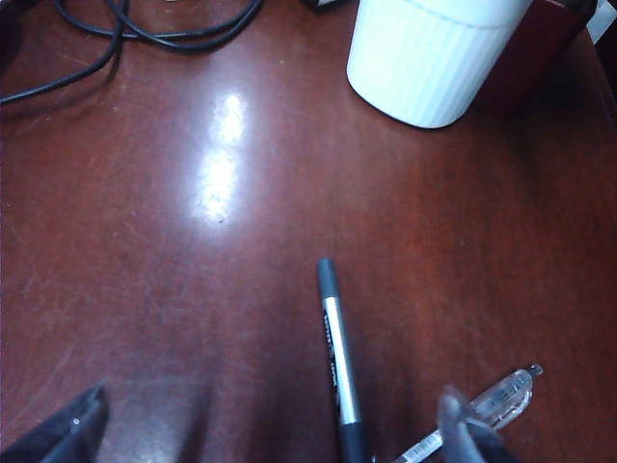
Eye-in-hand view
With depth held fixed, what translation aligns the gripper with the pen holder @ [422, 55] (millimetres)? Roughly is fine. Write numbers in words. Right by sixty-four millimetres and up by forty-eight millimetres.
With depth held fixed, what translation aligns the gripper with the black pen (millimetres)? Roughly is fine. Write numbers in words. Right by twenty-two millimetres and down by seventy-seven millimetres.
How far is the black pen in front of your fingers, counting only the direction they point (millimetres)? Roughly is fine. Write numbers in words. Fifty-three millimetres.
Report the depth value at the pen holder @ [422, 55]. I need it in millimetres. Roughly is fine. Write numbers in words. Two hundred thirty-five millimetres.
